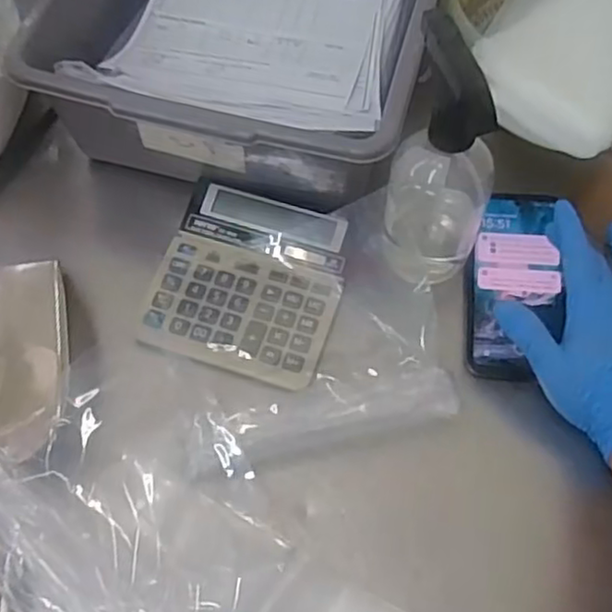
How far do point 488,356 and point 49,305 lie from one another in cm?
35.8

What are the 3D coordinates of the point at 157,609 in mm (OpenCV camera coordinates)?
(-89, 181, 395)

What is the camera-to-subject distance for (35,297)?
0.553m

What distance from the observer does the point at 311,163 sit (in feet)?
1.767

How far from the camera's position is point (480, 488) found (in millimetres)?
479

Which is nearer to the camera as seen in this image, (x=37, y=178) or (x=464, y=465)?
(x=464, y=465)

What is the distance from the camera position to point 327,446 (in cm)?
48.4

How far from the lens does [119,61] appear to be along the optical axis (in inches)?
22.84

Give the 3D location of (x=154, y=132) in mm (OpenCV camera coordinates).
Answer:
(-123, -140, 546)

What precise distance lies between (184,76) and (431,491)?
1.276 feet

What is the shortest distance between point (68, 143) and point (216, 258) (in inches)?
7.88

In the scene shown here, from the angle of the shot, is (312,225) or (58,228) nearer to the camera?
(312,225)

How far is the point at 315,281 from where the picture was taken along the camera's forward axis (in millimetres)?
550

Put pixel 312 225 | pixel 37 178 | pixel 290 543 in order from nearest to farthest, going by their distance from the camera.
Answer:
pixel 290 543
pixel 312 225
pixel 37 178

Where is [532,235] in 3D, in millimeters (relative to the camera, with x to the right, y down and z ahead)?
(188, -58, 562)

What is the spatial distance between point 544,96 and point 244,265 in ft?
0.880

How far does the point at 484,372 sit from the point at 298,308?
0.154 meters

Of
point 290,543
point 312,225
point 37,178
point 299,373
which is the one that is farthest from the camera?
point 37,178

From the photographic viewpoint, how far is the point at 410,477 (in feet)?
1.567

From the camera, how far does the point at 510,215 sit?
0.574 meters

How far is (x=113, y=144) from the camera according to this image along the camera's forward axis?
25.49 inches

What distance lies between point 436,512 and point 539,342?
0.460ft
